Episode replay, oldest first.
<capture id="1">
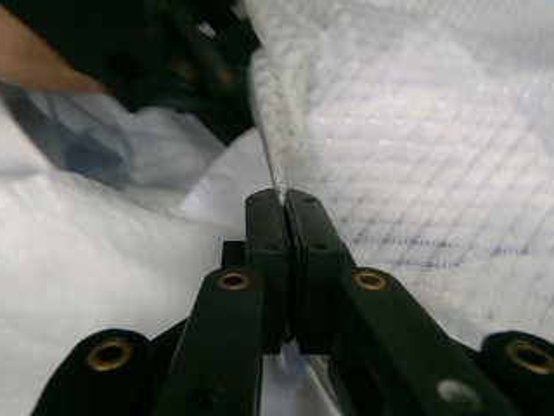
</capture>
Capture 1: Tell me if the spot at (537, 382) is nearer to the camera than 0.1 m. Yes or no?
yes
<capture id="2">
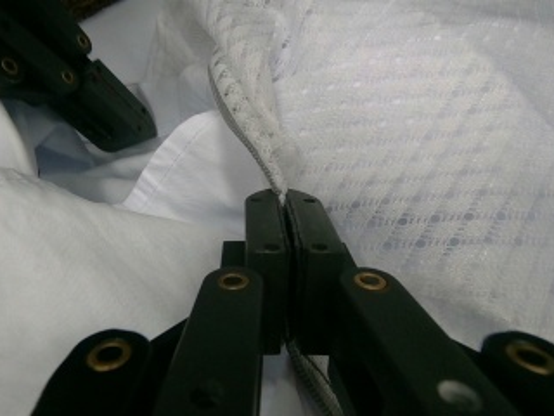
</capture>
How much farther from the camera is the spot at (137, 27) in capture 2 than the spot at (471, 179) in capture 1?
0.040 m
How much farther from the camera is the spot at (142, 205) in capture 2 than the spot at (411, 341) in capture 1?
0.084 m
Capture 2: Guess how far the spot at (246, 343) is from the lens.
approximately 0.055 m
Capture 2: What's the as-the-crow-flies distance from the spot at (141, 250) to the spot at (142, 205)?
approximately 0.019 m
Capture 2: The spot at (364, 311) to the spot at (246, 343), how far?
approximately 0.020 m
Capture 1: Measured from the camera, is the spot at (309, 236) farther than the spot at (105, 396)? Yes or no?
yes
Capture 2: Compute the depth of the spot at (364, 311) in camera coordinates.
approximately 0.062 m
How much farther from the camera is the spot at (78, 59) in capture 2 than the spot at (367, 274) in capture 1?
0.081 m
